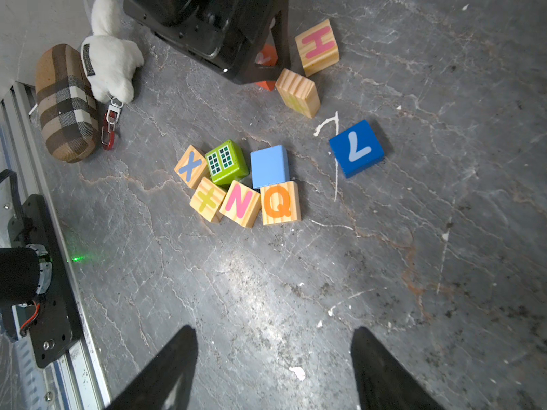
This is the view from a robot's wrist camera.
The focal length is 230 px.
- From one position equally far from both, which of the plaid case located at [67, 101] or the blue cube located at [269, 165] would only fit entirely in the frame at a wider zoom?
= the plaid case
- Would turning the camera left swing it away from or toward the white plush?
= toward
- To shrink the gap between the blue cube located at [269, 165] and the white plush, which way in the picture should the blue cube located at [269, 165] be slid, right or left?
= left
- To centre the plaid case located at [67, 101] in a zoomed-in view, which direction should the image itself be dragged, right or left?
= right
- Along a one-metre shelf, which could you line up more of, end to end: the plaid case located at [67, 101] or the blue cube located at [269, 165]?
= the blue cube
